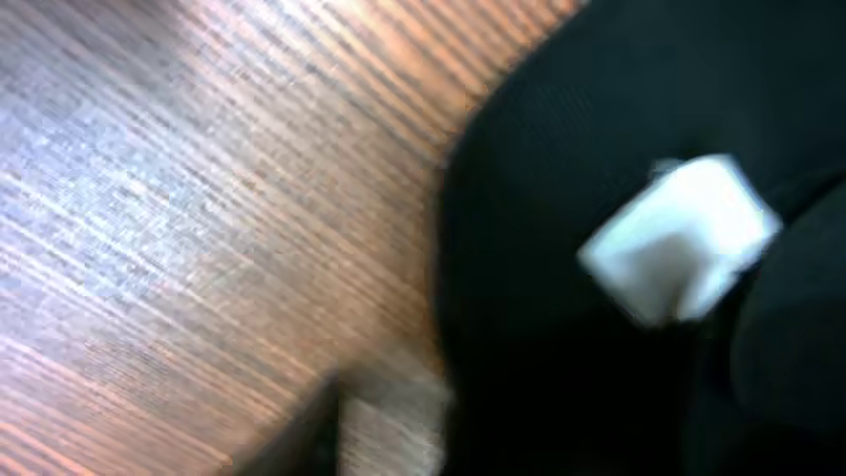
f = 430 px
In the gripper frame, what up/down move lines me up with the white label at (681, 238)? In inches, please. 1.3 up
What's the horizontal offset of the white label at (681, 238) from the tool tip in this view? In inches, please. 2.1 to the right
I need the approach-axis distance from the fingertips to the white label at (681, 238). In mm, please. 7
